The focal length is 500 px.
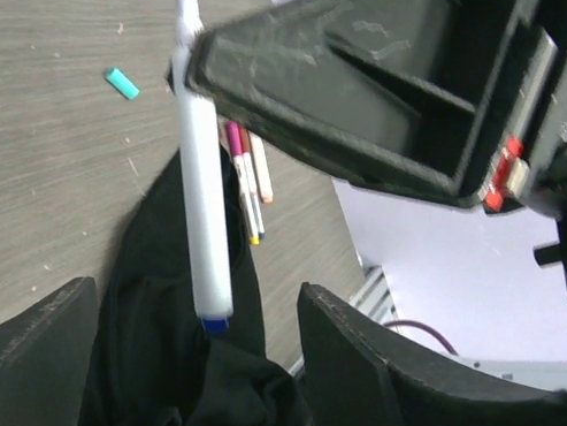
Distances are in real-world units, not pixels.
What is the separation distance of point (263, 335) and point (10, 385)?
0.443 metres

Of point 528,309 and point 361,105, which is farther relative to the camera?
point 528,309

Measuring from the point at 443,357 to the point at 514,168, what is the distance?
7.1cm

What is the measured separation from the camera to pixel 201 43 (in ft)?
0.359

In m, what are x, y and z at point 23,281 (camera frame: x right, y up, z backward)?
(-0.180, -0.047, -0.318)

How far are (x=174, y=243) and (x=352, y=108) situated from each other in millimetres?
326

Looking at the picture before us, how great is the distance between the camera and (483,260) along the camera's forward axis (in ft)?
2.487

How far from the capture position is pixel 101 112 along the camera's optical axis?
413 millimetres

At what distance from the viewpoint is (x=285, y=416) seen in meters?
0.423

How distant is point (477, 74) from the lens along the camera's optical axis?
0.478 feet

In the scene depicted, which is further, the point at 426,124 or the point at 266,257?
the point at 266,257

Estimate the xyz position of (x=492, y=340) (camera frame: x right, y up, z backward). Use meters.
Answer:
(0.307, -0.191, -0.789)

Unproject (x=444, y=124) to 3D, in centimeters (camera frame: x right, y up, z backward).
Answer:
(4.3, 2.4, -14.7)

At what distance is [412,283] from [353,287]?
0.122m

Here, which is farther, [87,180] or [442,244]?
[442,244]

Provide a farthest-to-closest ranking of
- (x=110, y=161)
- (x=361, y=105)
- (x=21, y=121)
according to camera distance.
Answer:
(x=110, y=161)
(x=21, y=121)
(x=361, y=105)

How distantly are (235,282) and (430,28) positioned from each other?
1.146 feet

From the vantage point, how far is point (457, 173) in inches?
5.61

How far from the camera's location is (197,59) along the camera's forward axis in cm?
10.9

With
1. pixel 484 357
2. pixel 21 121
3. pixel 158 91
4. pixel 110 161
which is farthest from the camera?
pixel 484 357

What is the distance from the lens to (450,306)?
80.4cm

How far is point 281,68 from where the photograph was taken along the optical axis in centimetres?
12.0
